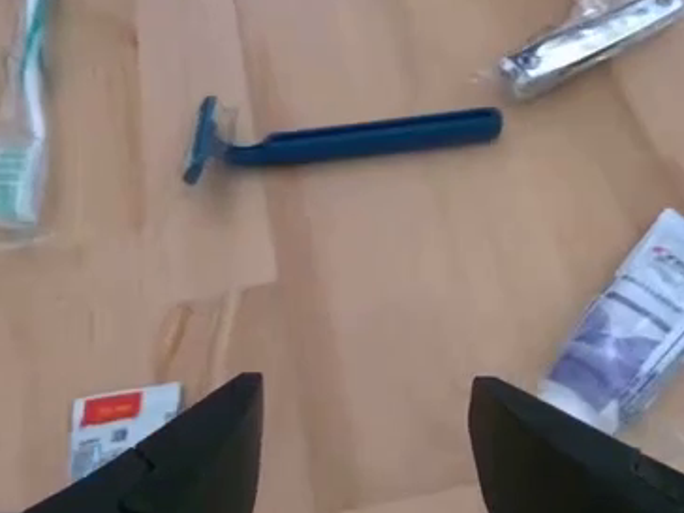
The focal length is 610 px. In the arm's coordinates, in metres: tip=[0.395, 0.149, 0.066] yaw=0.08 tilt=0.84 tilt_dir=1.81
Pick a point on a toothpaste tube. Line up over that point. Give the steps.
Toothpaste tube: at (651, 318)
Going straight down, the gripper lands at: (402, 473)
Offset right in the picture ~ 0.072 m
Offset up in the picture ~ 0.037 m
Picture right, in the arm's axes = (cos(yaw), sin(yaw)) = (cos(0.08), sin(0.08)) = (0.997, 0.080)
Picture up, in the arm's axes = (-sin(yaw), cos(yaw)) = (-0.080, 0.997)
Move = offset right * picture right + offset up * picture up = 0.072 * (0.997, 0.080) + 0.037 * (-0.080, 0.997) = (0.069, 0.043) m
Target = tip + move = (0.395, 0.149) + (0.069, 0.043) = (0.464, 0.192) m
Distance to move = sqrt(0.069**2 + 0.043**2) = 0.081 m
Already lined up (within 0.02 m)? 0.081 >= 0.02, so no
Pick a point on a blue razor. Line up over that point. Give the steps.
Blue razor: at (346, 136)
Going straight down, the gripper lands at: (402, 473)
Offset right in the picture ~ -0.014 m
Offset up in the picture ~ 0.118 m
Picture right, in the arm's axes = (cos(yaw), sin(yaw)) = (cos(0.08), sin(0.08)) = (0.997, 0.080)
Picture up, in the arm's axes = (-sin(yaw), cos(yaw)) = (-0.080, 0.997)
Move = offset right * picture right + offset up * picture up = -0.014 * (0.997, 0.080) + 0.118 * (-0.080, 0.997) = (-0.023, 0.117) m
Target = tip + move = (0.395, 0.149) + (-0.023, 0.117) = (0.372, 0.266) m
Distance to move = sqrt((-0.023)**2 + 0.117**2) = 0.119 m
Already lined up (within 0.02 m)? 0.119 >= 0.02, so no
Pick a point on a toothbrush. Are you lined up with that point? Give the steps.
Toothbrush: at (17, 111)
Going straight down, the gripper lands at: (402, 473)
Offset right in the picture ~ -0.157 m
Offset up in the picture ~ 0.154 m
Picture right, in the arm's axes = (cos(yaw), sin(yaw)) = (cos(0.08), sin(0.08)) = (0.997, 0.080)
Picture up, in the arm's axes = (-sin(yaw), cos(yaw)) = (-0.080, 0.997)
Move = offset right * picture right + offset up * picture up = -0.157 * (0.997, 0.080) + 0.154 * (-0.080, 0.997) = (-0.169, 0.141) m
Target = tip + move = (0.395, 0.149) + (-0.169, 0.141) = (0.226, 0.290) m
Distance to move = sqrt((-0.169)**2 + 0.141**2) = 0.220 m
Lined up (within 0.02 m)? 0.220 >= 0.02, so no
